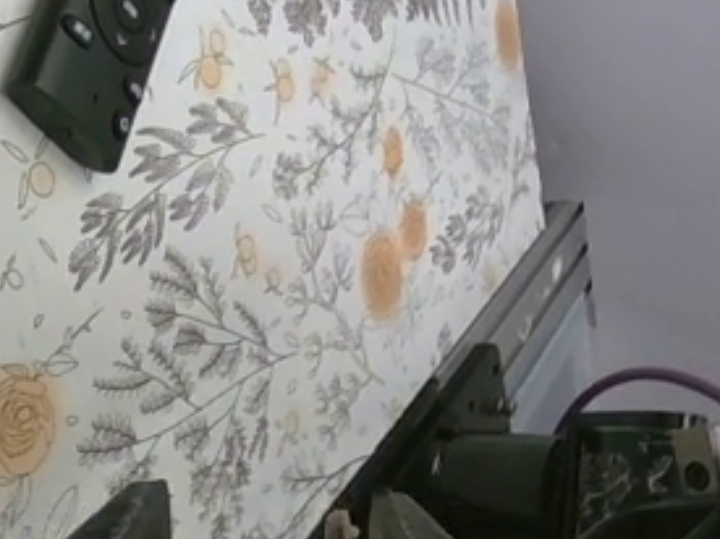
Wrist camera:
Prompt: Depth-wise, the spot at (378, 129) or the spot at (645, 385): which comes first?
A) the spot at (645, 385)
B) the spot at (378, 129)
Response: B

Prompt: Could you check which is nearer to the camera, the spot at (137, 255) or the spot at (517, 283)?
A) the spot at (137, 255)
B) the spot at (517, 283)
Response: A

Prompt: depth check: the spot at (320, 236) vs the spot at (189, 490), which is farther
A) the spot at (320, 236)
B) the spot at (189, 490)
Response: A

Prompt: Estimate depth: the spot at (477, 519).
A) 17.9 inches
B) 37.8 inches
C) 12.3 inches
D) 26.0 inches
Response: A

